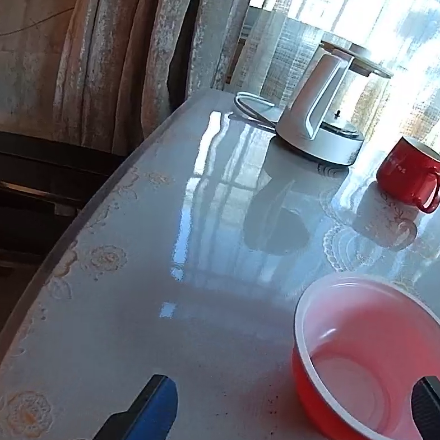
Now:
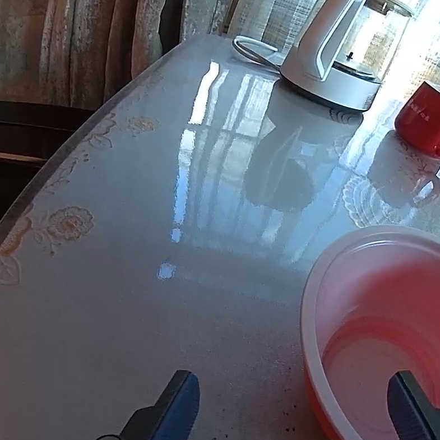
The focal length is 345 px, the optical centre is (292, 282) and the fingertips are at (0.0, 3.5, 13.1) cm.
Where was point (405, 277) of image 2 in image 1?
[367, 314]
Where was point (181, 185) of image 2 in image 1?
[184, 229]
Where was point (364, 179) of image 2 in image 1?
[347, 226]
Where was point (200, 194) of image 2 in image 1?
[201, 238]
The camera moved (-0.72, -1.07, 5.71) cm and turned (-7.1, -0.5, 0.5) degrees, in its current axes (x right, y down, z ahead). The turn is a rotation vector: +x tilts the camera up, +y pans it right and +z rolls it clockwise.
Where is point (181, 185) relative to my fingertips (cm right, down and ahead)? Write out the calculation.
Match in image 1: (184, 229)
Lens distortion: too large to triangulate
Estimated depth ≈ 20.1 cm
Right of the camera ≈ -6.9 cm
Down from the camera ≈ -6.1 cm
Offset = (right, down, depth) − fingertips = (-6.9, -6.1, 20.1) − (0.0, 3.5, 13.1) = (-6.9, -9.6, 7.0) cm
Is that point where the fingertips would close? no
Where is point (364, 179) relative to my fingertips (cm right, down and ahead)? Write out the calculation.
Match in image 1: (347, 226)
Lens distortion: too large to triangulate
Estimated depth ≈ 29.1 cm
Right of the camera ≈ 6.4 cm
Down from the camera ≈ -9.1 cm
Offset = (right, down, depth) − fingertips = (6.4, -9.1, 29.1) − (0.0, 3.5, 13.1) = (6.4, -12.6, 16.0) cm
Is that point where the fingertips would close? no
